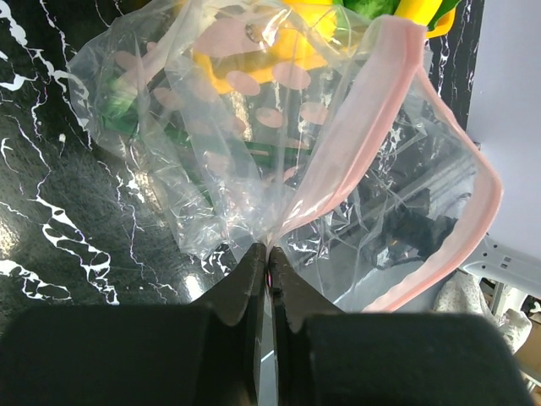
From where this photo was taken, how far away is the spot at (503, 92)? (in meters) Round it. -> 0.66 meters
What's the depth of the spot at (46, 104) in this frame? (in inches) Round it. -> 10 inches
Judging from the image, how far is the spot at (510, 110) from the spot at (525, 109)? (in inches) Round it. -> 1 inch
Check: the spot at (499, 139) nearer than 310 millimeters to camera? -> no
